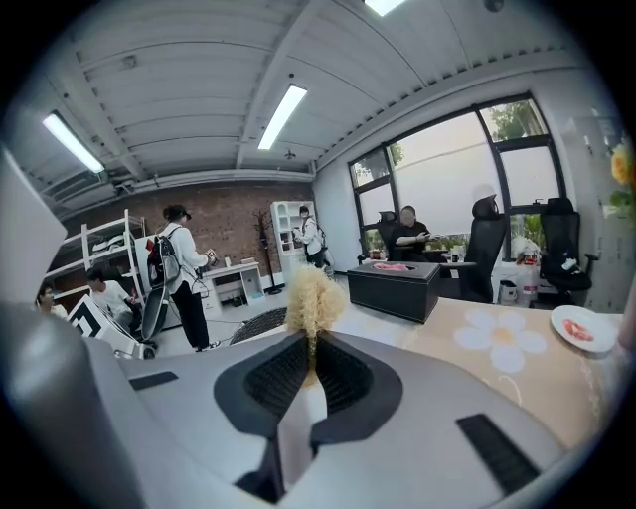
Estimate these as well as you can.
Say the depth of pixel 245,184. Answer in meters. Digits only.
2.929

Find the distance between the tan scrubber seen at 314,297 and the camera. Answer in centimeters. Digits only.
10.2

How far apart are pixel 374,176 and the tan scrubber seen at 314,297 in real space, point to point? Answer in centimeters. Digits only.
324.3

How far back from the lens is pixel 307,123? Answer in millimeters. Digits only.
2002

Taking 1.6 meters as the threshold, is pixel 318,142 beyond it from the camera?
Yep.

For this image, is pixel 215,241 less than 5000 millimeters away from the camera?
Yep.

